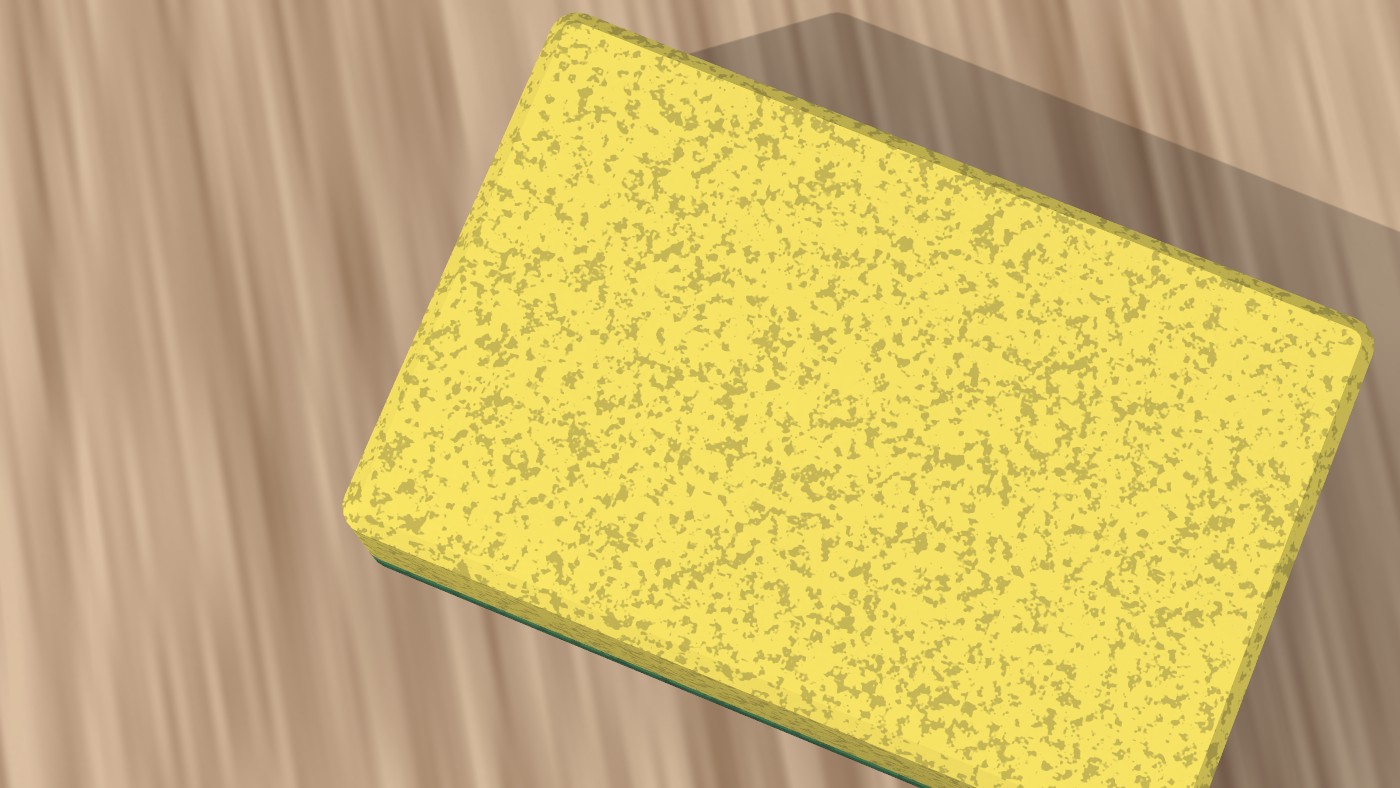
### Judging from the image, how far is pixel (382, 541) from the sponge at (854, 432)?
2 inches

### camera to the sponge at (854, 432) distance pls
14 inches

### Q: distance between pixel (419, 468) and pixel (1057, 659)?
3 inches

### What distance is pixel (1375, 681) from the camera at?
16 inches

### Q: distance between pixel (1375, 681) and pixel (294, 645)?
6 inches

